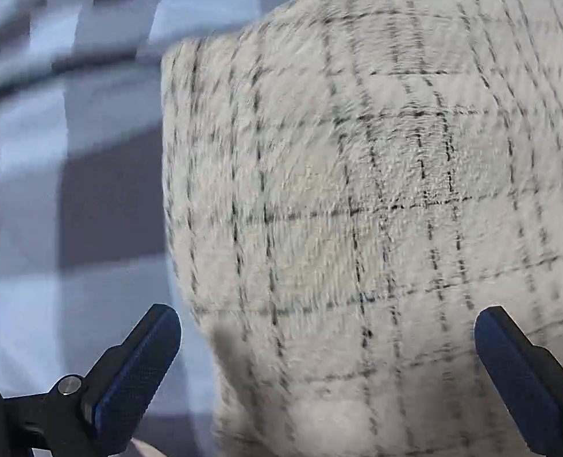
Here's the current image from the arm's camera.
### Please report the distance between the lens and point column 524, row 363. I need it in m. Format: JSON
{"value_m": 0.070}

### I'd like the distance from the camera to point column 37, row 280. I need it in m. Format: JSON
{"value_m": 0.189}

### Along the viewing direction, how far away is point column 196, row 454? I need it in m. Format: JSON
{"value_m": 0.154}

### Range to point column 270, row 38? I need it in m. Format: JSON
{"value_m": 0.170}

